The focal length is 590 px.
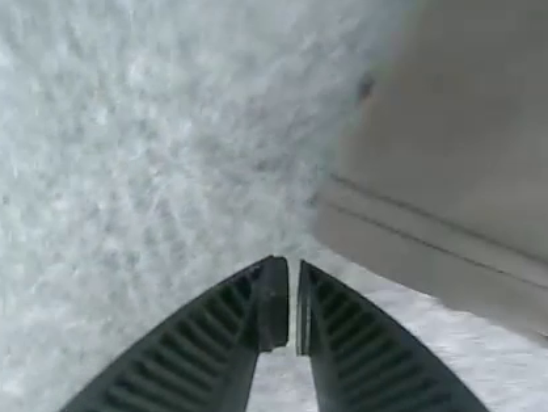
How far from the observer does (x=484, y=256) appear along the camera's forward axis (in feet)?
0.53

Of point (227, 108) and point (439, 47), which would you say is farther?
point (227, 108)

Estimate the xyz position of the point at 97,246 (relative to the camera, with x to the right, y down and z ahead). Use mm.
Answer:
(-59, 13, 206)

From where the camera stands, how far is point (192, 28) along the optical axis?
0.17m

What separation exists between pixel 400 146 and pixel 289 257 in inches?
2.48

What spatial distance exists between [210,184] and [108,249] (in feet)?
0.14

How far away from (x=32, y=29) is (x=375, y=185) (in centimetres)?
10.7

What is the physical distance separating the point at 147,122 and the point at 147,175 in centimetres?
1.8

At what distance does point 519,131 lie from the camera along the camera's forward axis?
0.504 feet

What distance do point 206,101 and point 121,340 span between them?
0.318ft

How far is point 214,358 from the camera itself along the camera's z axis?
103mm

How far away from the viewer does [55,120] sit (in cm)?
18.6

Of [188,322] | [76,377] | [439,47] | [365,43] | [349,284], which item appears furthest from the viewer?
[76,377]

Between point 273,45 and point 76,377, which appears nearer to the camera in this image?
point 273,45

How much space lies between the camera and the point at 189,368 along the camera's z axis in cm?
10.0

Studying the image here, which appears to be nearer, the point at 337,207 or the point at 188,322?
the point at 188,322

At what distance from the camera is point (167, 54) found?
173 mm

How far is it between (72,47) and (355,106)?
84 mm

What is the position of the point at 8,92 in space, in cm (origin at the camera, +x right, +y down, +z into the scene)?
(-7.9, -3.4, 18.4)

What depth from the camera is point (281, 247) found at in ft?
0.65

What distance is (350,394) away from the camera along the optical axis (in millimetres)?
94

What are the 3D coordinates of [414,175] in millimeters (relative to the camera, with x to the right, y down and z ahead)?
(38, -8, 157)

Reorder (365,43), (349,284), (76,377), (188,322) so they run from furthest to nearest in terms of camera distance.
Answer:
(76,377) > (349,284) > (365,43) > (188,322)
